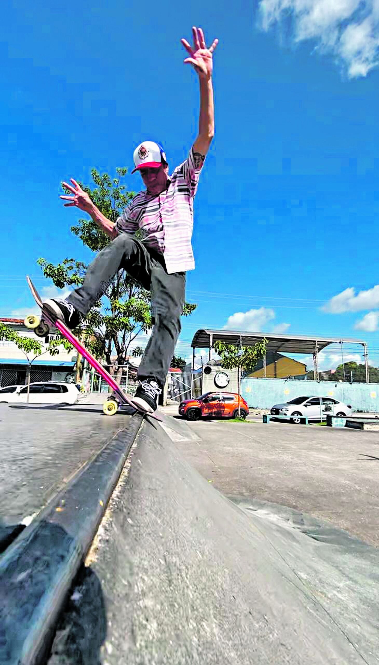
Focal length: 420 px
Query: Say how far the striped short-sleeve shirt @ column 166, row 217 is from pixel column 156, row 166. Use m. A rough figure will do.
Result: 0.3
Query: Quick one: depth of the gray pants, in m? A rough figure will do.
Result: 2.3
Query: depth from camera for the striped short-sleeve shirt
Use m. A rough figure will do.
Result: 2.2
Query: Any idea how far the skateboarder @ column 158, row 237 is from pixel column 153, row 364, in m? A rough figure will do.
Result: 0.7
